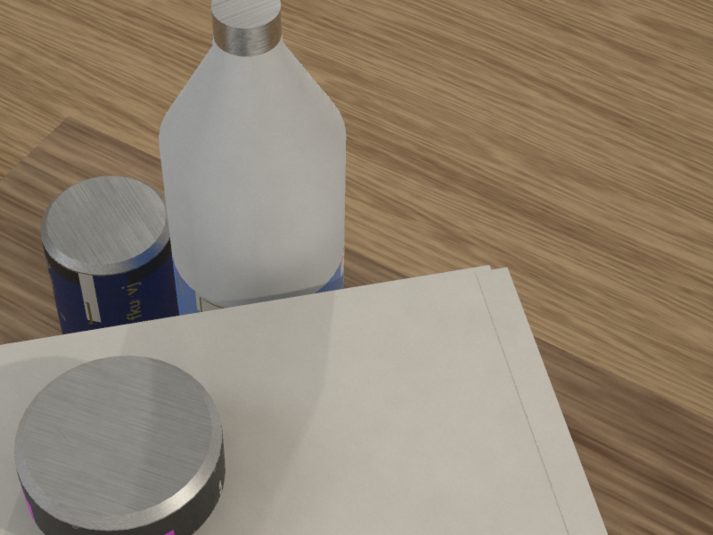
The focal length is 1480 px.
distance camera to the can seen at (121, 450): 60.2 centimeters.
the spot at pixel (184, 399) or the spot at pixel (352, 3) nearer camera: The spot at pixel (184, 399).
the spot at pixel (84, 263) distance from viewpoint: 80.6 centimeters.
